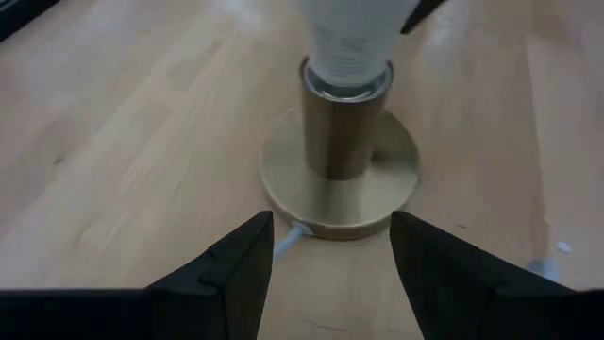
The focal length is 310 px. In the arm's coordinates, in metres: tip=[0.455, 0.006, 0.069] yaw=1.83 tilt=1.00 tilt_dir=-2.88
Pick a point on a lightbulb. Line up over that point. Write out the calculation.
Lightbulb: at (346, 57)
Going straight down, the gripper lands at: (323, 290)
Gap right in the picture ≈ 0.006 m
Gap up in the picture ≈ 0.058 m
Picture right, in the arm's axes = (cos(yaw), sin(yaw)) = (cos(1.83), sin(1.83)) = (-0.256, 0.967)
Picture up, in the arm's axes = (-sin(yaw), cos(yaw)) = (-0.967, -0.256)
Move = gap right · picture right + gap up · picture up = 0.006 · (-0.256, 0.967) + 0.058 · (-0.967, -0.256) = (-0.058, -0.009) m
New position = tip + move = (0.455, 0.006) + (-0.058, -0.009) = (0.397, -0.003) m
Length of the move = √((-0.058)² + (-0.009)²) = 0.059 m
Lined up already (within 0.02 m)? 0.059 ≥ 0.02, so no
